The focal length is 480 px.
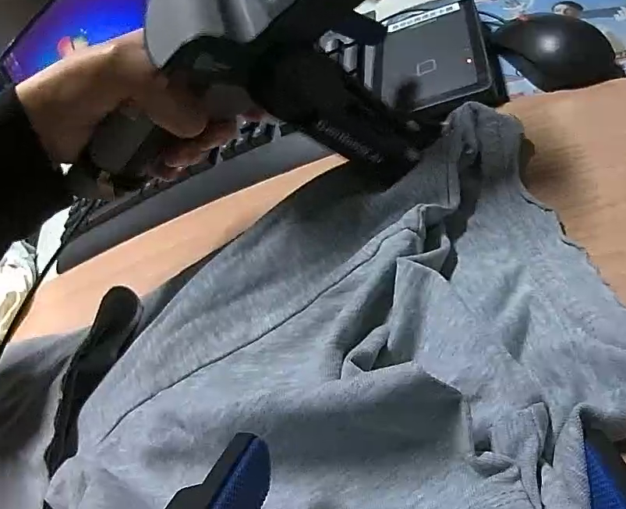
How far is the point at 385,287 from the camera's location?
18.4 centimetres

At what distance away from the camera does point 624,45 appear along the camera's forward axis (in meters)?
0.305

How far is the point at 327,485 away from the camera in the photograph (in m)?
0.135

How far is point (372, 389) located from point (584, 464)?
0.199ft

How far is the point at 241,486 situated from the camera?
0.339ft

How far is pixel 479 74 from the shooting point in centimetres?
30.9

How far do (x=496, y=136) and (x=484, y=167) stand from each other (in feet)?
0.077

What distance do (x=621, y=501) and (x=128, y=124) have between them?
0.264 meters

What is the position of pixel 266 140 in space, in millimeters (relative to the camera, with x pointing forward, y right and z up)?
(405, -42, 96)

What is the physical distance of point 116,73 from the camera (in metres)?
0.220

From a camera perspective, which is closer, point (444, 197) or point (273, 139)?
point (444, 197)

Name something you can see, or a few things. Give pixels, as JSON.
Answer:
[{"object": "grey shirt", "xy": [339, 371]}]

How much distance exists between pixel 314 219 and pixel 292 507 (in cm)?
14.3

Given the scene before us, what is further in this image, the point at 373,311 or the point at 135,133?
the point at 135,133

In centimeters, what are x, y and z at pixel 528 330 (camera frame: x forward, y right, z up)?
(14.6, 7.0, -2.4)

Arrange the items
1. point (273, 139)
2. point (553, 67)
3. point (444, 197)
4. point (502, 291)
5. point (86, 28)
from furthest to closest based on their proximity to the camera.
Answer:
point (86, 28)
point (273, 139)
point (553, 67)
point (444, 197)
point (502, 291)

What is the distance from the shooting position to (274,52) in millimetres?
197

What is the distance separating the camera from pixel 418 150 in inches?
9.62
